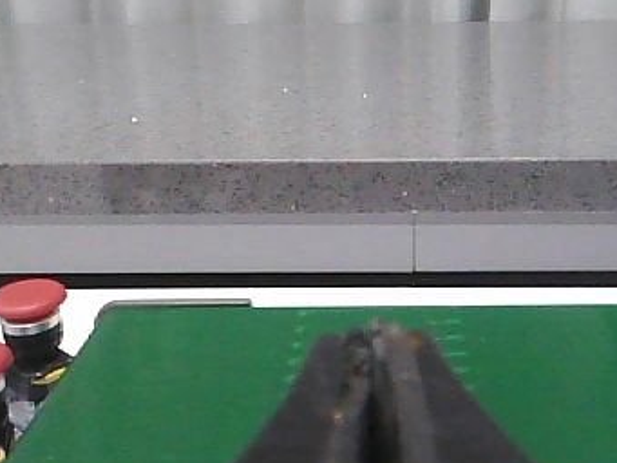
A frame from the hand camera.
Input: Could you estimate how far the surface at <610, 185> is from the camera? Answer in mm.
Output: Somewhere near 582 mm.
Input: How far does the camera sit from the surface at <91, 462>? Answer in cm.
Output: It's 34.4 cm away.
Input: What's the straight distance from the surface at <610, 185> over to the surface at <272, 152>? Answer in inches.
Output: Close to 9.0 in.
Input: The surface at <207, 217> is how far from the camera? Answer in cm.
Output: It's roughly 62.3 cm from the lens.
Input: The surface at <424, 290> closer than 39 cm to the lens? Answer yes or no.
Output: No.
